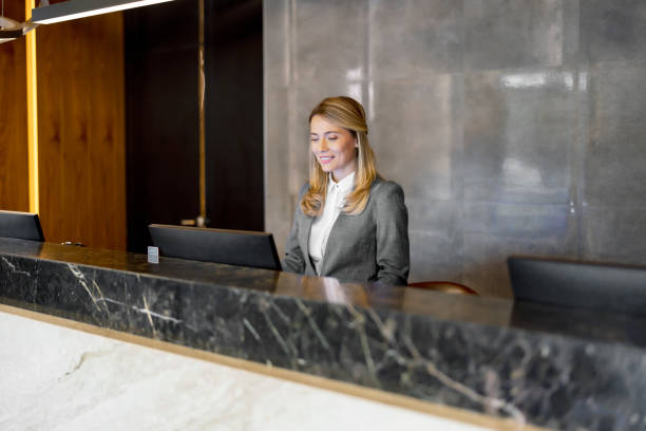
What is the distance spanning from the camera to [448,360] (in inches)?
38.9

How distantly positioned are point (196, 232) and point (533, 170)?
2546 mm

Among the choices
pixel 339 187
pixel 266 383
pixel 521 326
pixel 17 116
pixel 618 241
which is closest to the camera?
pixel 521 326

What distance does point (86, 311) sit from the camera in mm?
1594

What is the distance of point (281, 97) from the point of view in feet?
14.6

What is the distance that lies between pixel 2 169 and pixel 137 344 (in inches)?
144

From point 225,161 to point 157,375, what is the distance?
326 centimetres

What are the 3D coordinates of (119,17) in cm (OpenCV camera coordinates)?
(-201, -196, 509)

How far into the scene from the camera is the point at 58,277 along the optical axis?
5.49 feet

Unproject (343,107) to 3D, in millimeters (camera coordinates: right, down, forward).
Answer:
(96, -502, 2383)

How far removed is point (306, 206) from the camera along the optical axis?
99.0 inches

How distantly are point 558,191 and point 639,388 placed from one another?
2.82m

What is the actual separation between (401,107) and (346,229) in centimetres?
187

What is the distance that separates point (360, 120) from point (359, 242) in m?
0.57

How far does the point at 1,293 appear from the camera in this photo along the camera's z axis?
6.15 ft

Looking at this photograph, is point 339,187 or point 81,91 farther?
point 81,91

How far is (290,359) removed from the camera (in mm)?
1185

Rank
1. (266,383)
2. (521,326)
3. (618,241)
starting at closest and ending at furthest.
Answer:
(521,326) → (266,383) → (618,241)

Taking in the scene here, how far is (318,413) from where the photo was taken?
3.71 ft

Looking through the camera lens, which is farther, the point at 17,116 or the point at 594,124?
the point at 17,116

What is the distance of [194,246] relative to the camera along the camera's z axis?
5.86 ft

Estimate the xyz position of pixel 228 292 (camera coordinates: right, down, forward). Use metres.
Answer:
(-0.24, 0.19, 1.29)

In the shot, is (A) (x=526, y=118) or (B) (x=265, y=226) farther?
(B) (x=265, y=226)
